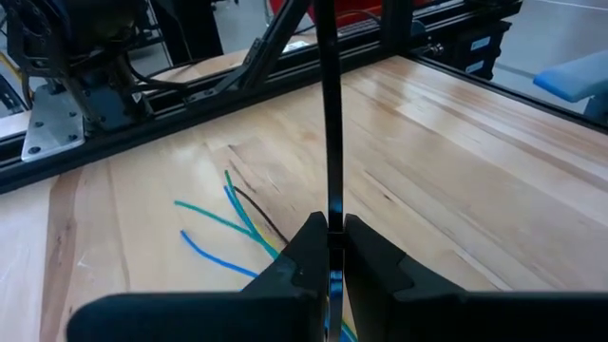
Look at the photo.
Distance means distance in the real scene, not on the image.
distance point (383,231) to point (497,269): 7 cm
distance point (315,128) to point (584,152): 23 cm
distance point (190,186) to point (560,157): 31 cm
